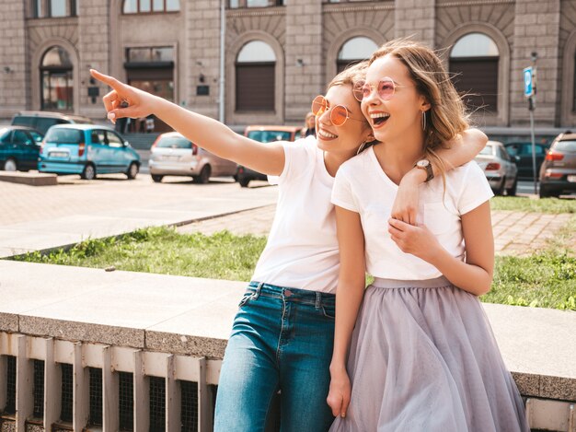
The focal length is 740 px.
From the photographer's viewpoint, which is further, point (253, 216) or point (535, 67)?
point (535, 67)

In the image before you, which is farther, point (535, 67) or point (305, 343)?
point (535, 67)

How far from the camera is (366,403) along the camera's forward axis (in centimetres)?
265

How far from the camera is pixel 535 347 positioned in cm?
338

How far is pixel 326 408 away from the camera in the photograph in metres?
2.79

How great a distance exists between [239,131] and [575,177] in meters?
20.7

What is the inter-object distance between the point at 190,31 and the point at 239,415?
3567 cm

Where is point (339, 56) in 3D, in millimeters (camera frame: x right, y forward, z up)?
(2379, 34562, 7416)

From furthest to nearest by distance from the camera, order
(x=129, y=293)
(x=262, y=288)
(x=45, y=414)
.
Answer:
(x=129, y=293) → (x=45, y=414) → (x=262, y=288)

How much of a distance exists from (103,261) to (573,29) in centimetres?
2926

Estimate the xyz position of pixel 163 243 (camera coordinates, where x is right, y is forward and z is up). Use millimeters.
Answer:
(-1315, 7824, -291)

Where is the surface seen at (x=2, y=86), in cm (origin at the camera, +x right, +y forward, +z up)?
(-1538, 3994, 698)

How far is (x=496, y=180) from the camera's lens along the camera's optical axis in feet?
56.2

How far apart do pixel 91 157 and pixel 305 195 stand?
19.7 m

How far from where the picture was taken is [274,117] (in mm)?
35781

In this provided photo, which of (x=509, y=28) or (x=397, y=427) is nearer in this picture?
(x=397, y=427)

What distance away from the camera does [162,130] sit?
40312 millimetres

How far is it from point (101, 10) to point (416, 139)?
38.2 m

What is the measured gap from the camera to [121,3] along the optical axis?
38.5 metres

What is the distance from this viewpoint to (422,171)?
2.66m

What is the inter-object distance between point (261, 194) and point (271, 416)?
11.8m

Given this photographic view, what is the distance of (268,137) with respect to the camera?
21.8 meters

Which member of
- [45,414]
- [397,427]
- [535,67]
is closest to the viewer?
[397,427]
